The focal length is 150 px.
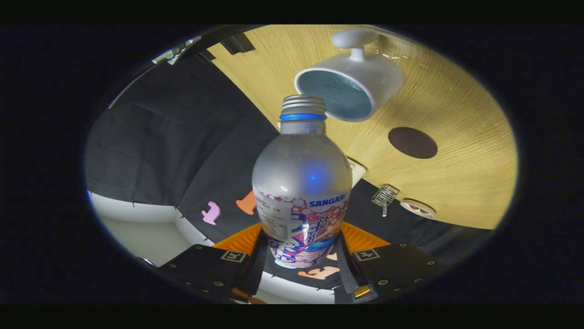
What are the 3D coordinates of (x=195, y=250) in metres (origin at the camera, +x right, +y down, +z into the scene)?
(-0.067, 0.061, 0.069)

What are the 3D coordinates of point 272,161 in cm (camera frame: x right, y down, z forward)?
(-1.3, -0.6, 8.1)

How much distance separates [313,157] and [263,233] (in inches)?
3.50

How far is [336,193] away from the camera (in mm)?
80

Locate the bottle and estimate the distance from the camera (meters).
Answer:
(301,183), 0.075 meters

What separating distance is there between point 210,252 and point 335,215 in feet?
0.284

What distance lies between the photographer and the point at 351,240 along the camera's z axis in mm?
96

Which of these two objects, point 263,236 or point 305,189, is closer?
point 305,189

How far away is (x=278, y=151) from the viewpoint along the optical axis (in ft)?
0.268

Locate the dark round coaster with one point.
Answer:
(412, 142)

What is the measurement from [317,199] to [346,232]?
5.9 cm

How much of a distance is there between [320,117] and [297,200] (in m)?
0.057

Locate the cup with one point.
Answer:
(351,87)

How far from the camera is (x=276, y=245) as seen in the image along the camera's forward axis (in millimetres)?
104

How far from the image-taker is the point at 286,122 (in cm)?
8.6

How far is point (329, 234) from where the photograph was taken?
96mm

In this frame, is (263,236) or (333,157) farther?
(263,236)

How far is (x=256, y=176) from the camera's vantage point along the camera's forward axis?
87mm

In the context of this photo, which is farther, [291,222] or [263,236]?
[263,236]

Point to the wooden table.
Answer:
(456,183)

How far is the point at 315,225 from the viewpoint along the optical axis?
0.085m
